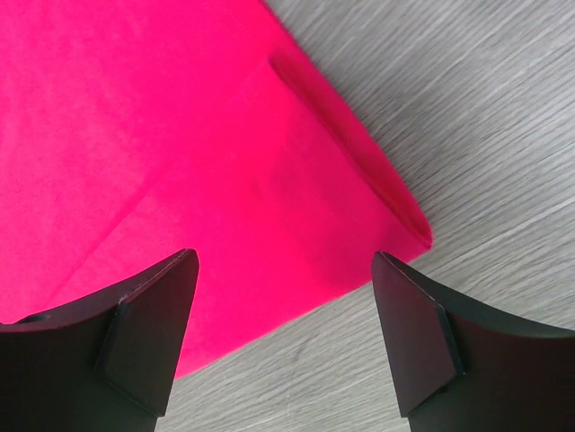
[request] Which sits in front relative to the camera, the surface at [371, 369] or the surface at [471, 265]?
[reply] The surface at [471, 265], it seems.
[request] Please identify which of the surface at [556, 59] and the surface at [286, 94] is nearest the camera.
[reply] I'd say the surface at [556, 59].
[request] Compared with the surface at [324, 96], is the surface at [43, 229] farther from the camera? Return a boolean.
[reply] True
[request] Find out if the surface at [399, 270] is farther than 20 cm from the camera
Return a boolean.
[reply] False
[request] how far apart the surface at [286, 94] and the surface at [399, 270]
Round it.
[reply] 9 cm or so.
